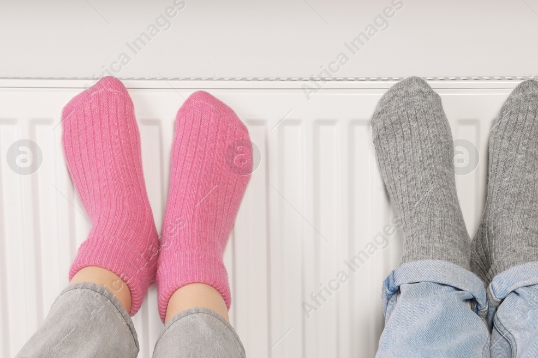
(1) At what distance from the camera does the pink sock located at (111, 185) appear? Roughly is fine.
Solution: approximately 29 inches
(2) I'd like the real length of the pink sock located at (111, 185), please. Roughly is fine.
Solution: approximately 10 inches
